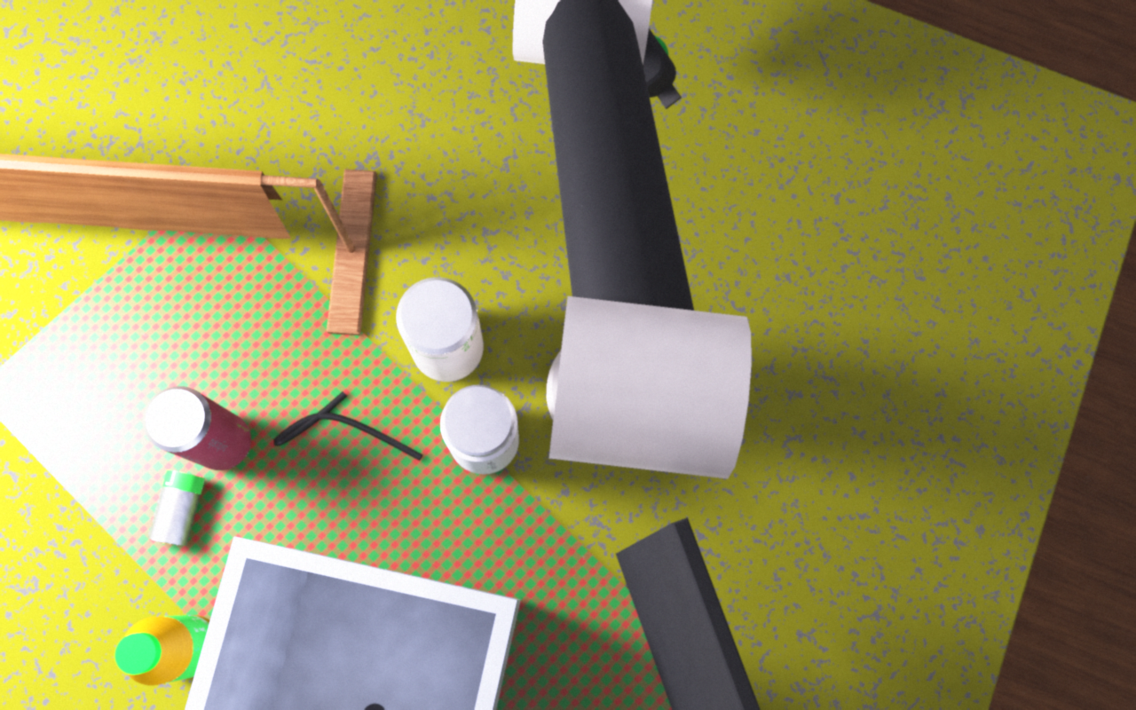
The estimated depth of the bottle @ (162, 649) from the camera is 83.0 cm.
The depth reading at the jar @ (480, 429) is 87.4 cm.
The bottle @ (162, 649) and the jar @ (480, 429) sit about 29.4 cm from each other.
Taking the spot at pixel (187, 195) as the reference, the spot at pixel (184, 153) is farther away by 16.8 cm.
